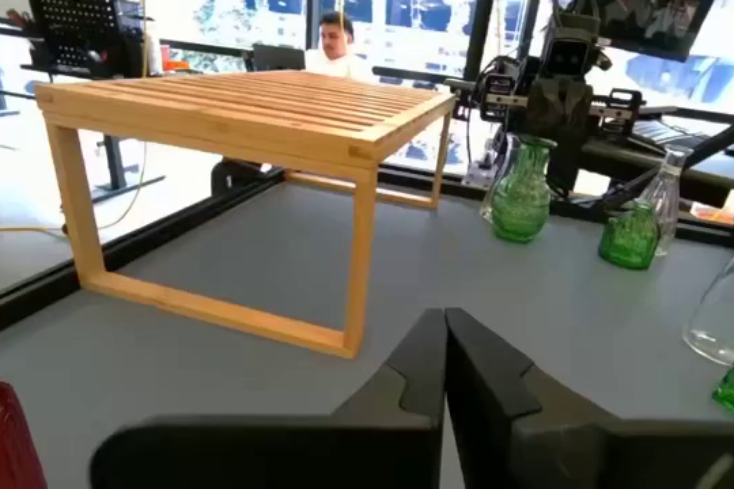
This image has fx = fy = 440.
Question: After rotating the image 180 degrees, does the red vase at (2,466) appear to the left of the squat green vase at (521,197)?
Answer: No.

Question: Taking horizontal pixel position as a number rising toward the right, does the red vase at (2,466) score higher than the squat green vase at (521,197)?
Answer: No.

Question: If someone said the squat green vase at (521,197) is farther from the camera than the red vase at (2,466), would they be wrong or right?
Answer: Right.

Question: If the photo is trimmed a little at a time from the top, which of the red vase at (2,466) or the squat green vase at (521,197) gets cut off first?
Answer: The squat green vase.

